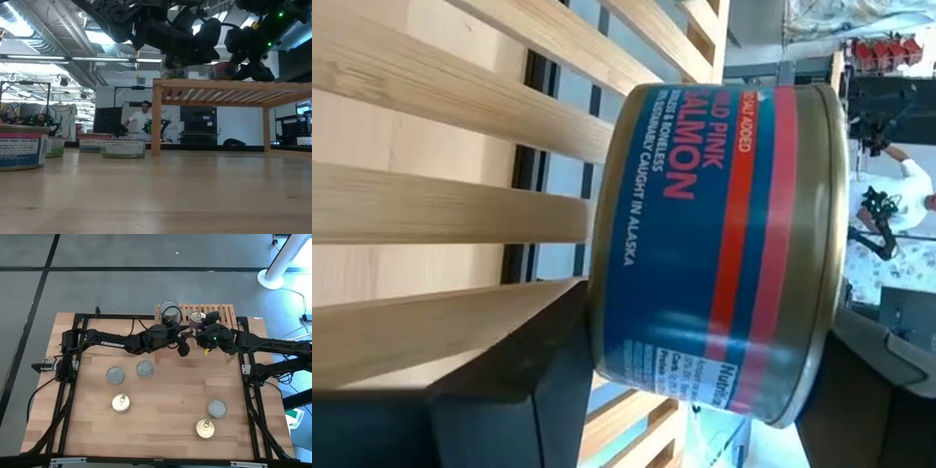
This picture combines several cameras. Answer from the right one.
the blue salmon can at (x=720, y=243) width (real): 4.7 centimetres
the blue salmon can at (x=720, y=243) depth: 8.1 centimetres
